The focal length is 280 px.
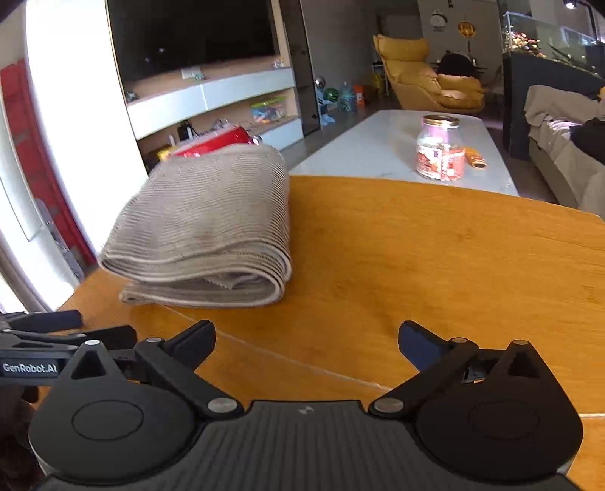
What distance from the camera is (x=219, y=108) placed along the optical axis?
203.1cm

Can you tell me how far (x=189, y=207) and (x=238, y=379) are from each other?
14.8cm

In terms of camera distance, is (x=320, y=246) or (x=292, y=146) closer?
(x=320, y=246)

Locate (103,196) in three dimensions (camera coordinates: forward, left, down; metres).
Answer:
(1.177, 1.055, -0.314)

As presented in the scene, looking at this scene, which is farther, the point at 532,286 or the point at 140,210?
the point at 140,210

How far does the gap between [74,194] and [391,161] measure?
144.4 cm

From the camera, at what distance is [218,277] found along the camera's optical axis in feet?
0.67

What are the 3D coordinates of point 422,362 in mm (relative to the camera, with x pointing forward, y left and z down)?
(106, -49, 45)

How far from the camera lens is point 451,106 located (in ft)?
5.49

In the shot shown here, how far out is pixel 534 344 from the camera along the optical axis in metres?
0.13

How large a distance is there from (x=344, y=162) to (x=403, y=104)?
172.5cm

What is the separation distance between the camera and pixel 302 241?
260mm

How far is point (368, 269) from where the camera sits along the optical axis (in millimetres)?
214

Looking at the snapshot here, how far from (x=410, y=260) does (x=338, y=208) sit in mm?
110

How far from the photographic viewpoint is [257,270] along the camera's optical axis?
17.8 cm

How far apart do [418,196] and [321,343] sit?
21.1 centimetres

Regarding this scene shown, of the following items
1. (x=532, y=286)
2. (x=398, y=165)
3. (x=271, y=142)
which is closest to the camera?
(x=532, y=286)

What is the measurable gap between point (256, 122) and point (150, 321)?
2526 millimetres

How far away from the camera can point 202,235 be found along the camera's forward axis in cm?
20.3

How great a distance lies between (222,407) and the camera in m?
0.05

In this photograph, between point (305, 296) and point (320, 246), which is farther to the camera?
point (320, 246)

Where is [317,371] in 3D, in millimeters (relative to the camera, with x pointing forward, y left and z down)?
(152, -7, 66)

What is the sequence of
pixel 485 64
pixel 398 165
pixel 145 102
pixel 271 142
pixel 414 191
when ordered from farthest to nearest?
pixel 485 64, pixel 271 142, pixel 145 102, pixel 398 165, pixel 414 191
